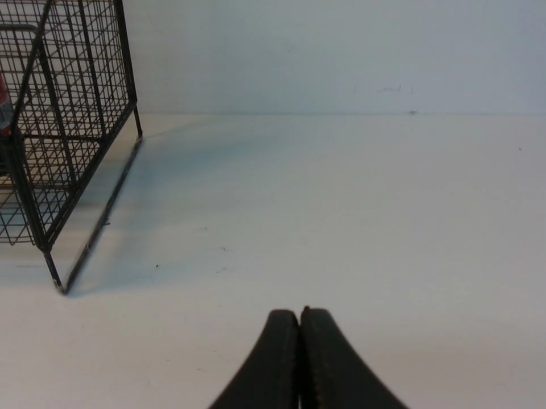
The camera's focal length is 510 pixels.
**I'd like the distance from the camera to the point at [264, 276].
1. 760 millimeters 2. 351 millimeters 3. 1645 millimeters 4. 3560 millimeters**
2

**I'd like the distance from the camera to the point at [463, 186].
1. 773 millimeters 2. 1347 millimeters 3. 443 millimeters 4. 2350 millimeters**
3

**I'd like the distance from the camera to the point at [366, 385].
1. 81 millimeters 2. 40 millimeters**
1

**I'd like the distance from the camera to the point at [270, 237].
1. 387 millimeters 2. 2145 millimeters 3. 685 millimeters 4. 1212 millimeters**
1

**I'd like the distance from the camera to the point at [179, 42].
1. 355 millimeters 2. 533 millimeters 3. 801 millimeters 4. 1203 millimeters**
2

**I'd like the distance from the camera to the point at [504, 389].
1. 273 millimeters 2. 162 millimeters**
1

